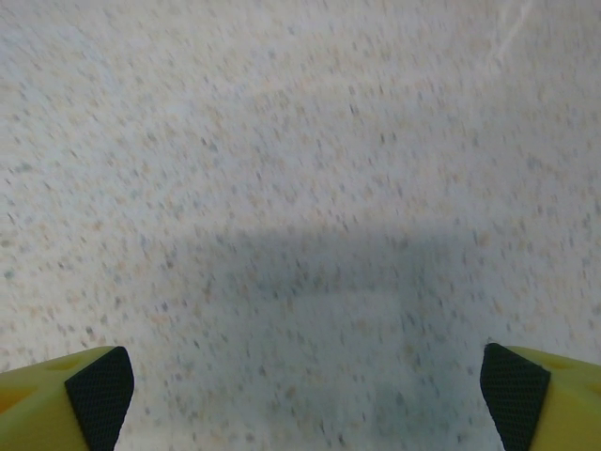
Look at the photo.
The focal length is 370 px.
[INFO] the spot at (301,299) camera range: 0.166 meters
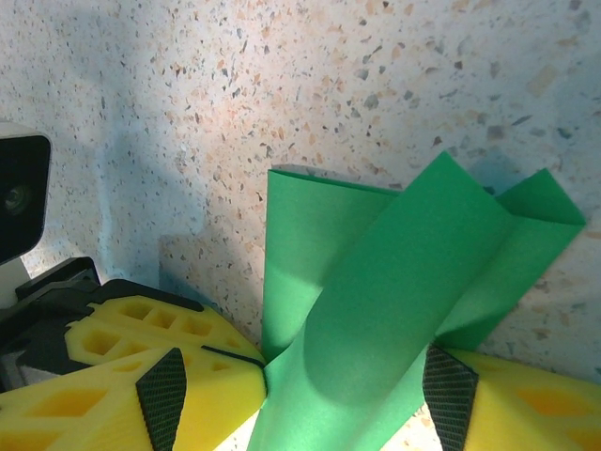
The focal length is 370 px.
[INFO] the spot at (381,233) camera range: 0.077 meters
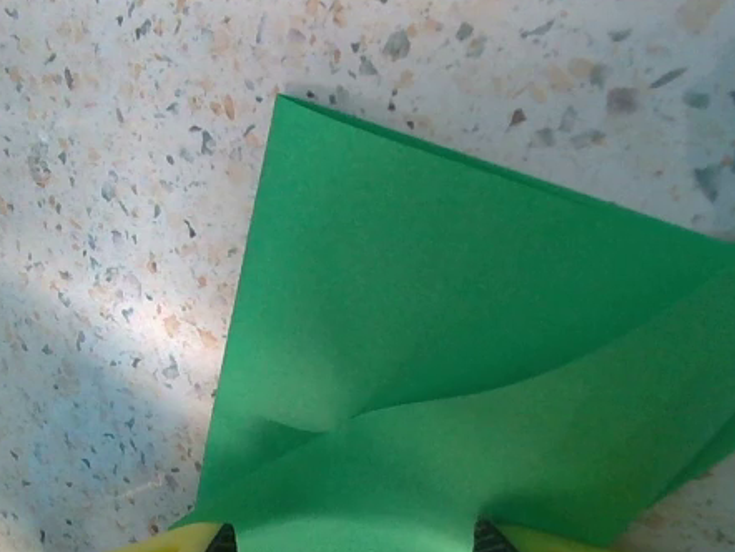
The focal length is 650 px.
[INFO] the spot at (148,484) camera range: 0.131 meters
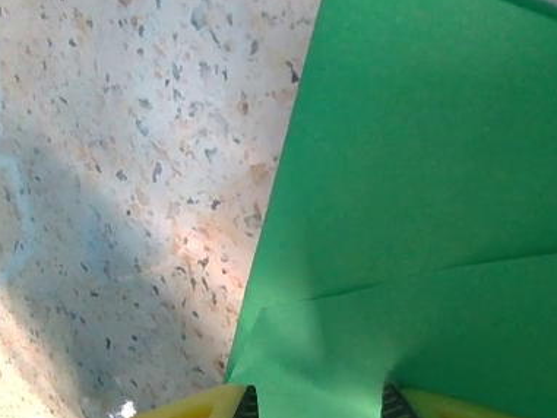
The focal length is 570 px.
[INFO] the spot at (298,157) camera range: 0.089 meters
